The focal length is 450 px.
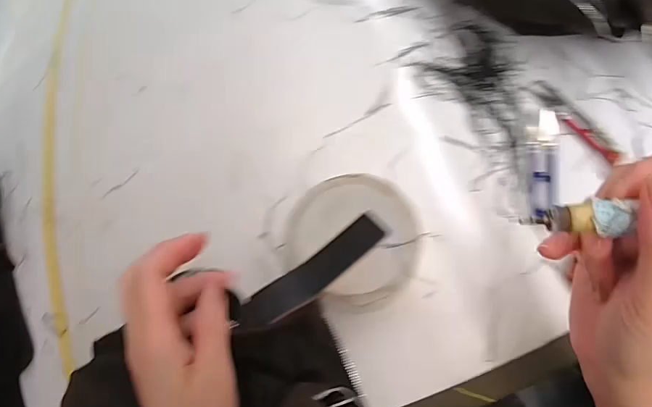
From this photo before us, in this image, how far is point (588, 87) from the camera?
0.34 metres

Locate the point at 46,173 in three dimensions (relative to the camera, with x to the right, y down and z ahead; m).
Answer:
(-0.304, -0.032, 0.410)

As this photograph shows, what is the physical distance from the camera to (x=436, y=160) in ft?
1.13

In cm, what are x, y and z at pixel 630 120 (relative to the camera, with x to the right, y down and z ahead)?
(26.7, -7.9, 32.7)

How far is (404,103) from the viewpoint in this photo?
1.195 ft

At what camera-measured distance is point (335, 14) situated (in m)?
0.41

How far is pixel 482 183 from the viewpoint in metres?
0.33

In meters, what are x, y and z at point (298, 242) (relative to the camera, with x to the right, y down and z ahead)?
(-0.019, 0.026, 0.301)

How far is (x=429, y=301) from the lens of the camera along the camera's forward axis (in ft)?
1.01

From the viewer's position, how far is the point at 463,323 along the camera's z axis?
301 millimetres

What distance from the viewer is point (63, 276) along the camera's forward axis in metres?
0.37

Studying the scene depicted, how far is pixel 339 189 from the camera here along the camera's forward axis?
0.30m
